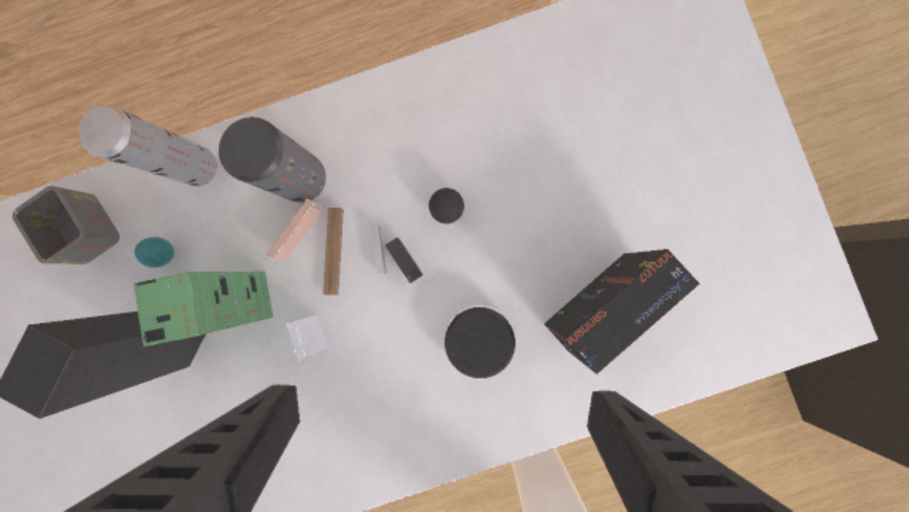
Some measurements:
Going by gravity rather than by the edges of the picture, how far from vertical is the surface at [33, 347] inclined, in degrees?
90

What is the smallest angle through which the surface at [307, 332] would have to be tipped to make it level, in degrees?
90

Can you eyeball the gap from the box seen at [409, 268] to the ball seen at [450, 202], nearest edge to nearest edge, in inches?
2.0

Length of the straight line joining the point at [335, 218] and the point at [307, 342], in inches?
6.1

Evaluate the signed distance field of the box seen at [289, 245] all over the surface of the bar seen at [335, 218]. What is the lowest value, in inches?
0.4

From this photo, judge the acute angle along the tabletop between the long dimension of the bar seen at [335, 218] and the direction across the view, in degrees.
87

